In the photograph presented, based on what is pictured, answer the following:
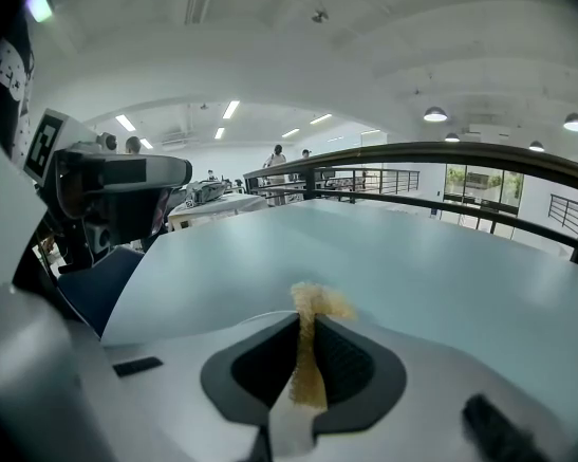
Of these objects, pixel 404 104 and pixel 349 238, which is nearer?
pixel 349 238

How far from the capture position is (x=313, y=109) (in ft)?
8.681

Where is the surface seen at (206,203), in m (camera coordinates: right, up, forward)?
(-0.802, 0.267, 1.470)

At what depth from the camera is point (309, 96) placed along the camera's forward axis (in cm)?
246.7

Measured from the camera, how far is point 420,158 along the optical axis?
0.463 m

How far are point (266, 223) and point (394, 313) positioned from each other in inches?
18.42

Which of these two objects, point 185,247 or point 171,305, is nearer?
point 171,305

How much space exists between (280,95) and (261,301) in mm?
3141

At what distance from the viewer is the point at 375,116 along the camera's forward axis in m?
3.375

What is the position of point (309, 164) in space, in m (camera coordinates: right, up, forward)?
(0.134, 0.467, 1.059)

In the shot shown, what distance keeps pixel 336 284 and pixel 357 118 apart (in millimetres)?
4331

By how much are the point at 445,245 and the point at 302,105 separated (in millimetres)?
3251

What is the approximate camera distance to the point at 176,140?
4.932 meters

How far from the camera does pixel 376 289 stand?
19.0cm

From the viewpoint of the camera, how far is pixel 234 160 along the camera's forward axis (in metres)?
6.070

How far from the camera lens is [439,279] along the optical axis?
6.86 inches

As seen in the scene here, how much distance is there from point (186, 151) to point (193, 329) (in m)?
7.110

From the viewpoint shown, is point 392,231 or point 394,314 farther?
point 392,231

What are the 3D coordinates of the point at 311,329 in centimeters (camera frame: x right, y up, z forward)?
(1.4, -6.9, 9.9)

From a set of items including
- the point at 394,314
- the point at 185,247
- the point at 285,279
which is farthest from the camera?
the point at 185,247

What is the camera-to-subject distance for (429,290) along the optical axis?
162mm

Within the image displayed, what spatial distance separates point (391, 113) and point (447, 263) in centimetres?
563.4

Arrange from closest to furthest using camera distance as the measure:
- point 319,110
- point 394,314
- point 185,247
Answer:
point 394,314 < point 185,247 < point 319,110
